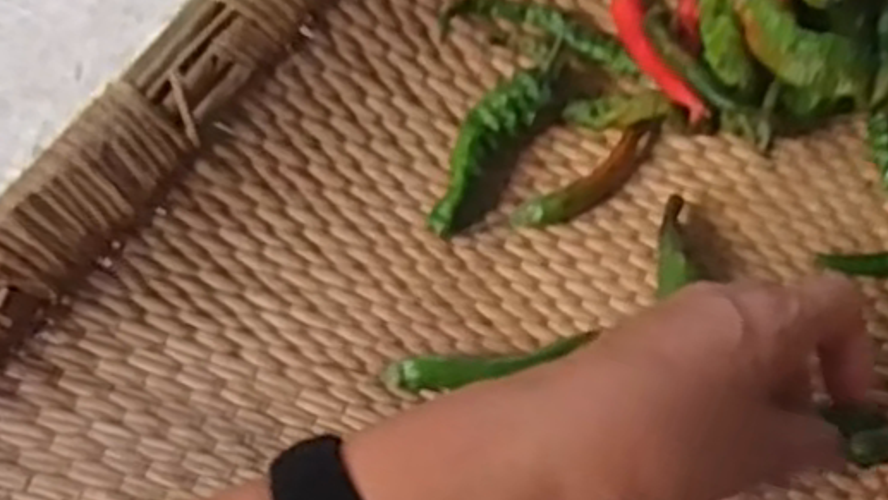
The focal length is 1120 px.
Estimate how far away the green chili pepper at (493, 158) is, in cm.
48.0
